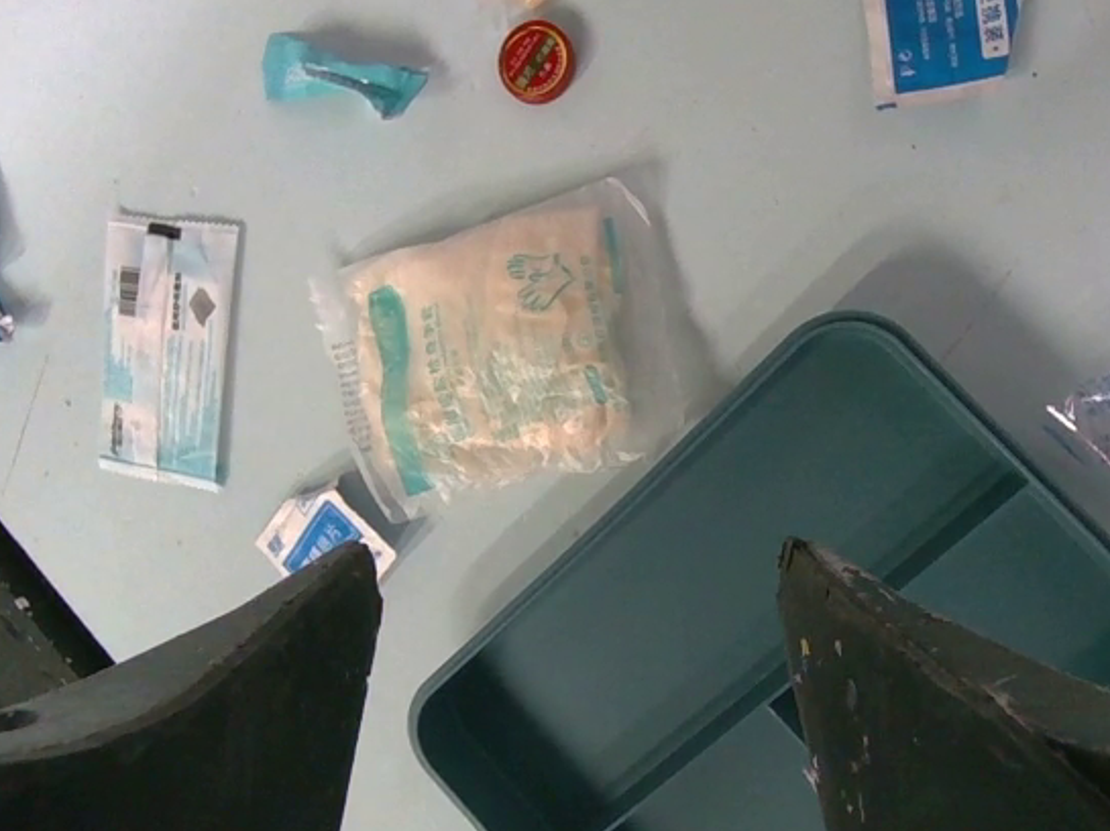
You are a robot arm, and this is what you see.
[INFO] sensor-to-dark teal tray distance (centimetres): 31.5
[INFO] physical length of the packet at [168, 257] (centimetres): 10.4
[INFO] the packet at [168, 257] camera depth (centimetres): 34.1
